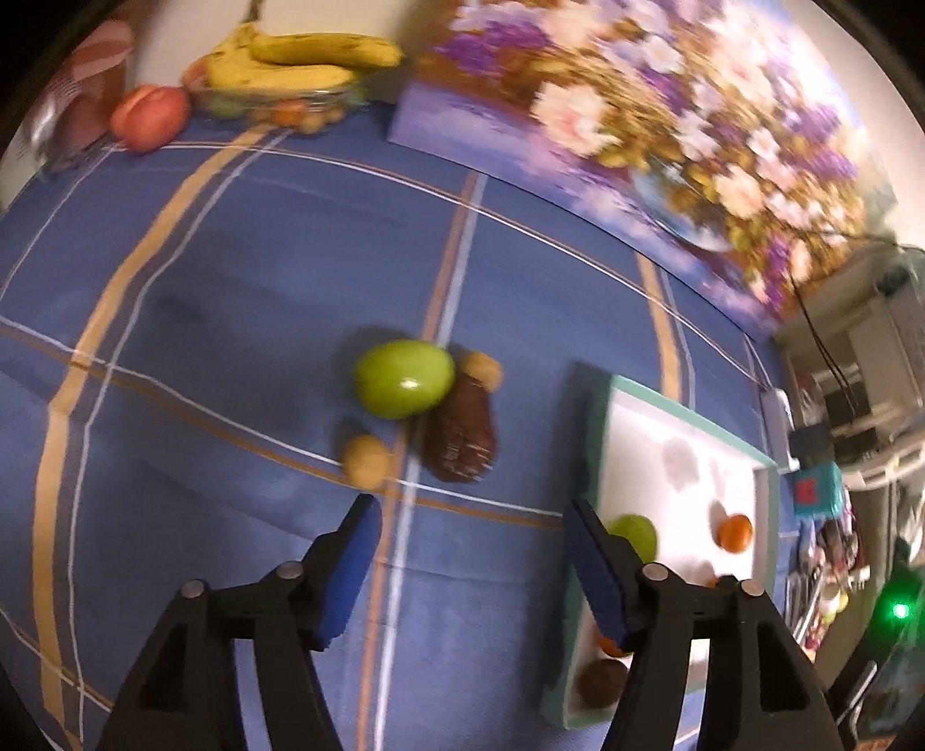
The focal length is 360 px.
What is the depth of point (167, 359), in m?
0.148
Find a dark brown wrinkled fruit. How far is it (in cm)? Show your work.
Location: (461, 444)
Endpoints: (458, 481), (462, 373)
Size in pixels = sqrt((462 - 458)^2 + (481 - 373)^2) = 108 px
Actual size: about 5.6 cm
Distance = focal length * actual size / size in pixels = 360 * 5.6 / 108 = 18.7 cm
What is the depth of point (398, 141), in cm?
26.7
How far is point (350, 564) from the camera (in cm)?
8.3
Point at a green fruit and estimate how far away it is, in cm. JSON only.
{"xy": [406, 376], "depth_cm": 16.7}
